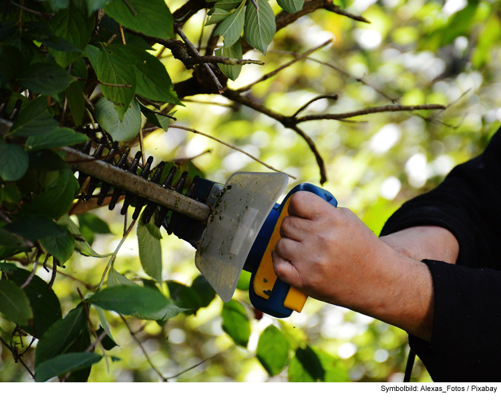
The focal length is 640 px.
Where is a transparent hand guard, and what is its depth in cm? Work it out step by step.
Pixel: (236, 227)
Edges: (210, 283), (262, 173)
Size in pixels = √((262 − 210)² + (283 − 173)²) = 122 px
Actual size ≈ 12.6 cm
Distance from the camera = focal length × actual size / size in pixels = 640 × 12.6 / 122 = 66.1 cm
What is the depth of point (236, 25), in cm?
58.6
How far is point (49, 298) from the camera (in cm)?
55.5
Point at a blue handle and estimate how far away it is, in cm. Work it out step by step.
Pixel: (260, 250)
Edges: (258, 309), (298, 185)
Size in pixels = √((298 − 258)² + (309 − 185)²) = 130 px
Actual size ≈ 13.9 cm
Distance from the camera = focal length × actual size / size in pixels = 640 × 13.9 / 130 = 68.4 cm
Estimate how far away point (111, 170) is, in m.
0.604
